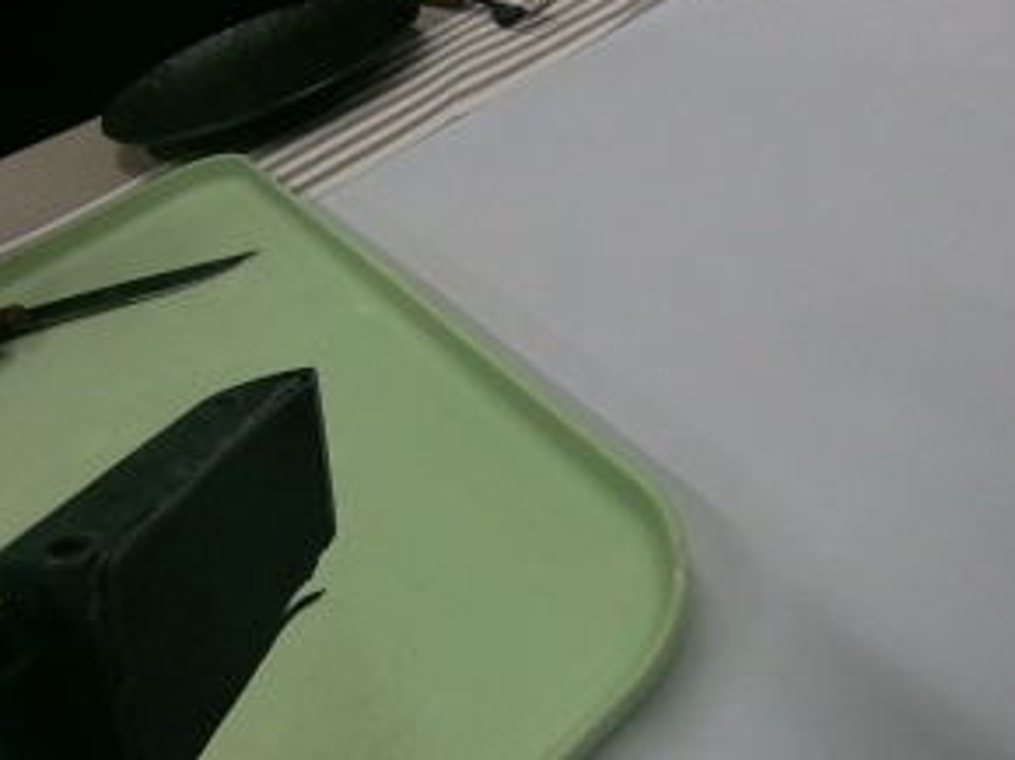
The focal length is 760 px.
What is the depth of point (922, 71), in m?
0.325
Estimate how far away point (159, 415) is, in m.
0.258
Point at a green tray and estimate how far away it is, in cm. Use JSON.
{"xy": [484, 642], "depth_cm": 16.8}
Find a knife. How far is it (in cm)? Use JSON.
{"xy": [22, 320], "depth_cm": 32.1}
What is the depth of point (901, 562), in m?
0.166
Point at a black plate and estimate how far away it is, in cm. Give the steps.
Location: (278, 68)
Edges: (120, 142), (414, 3)
Size in pixels = sqrt((414 - 120)^2 + (142 - 3)^2) = 325 px
Real size: about 19.2 cm
Distance from the camera = focal length * real size / size in pixels = 760 * 19.2 / 325 = 44.9 cm
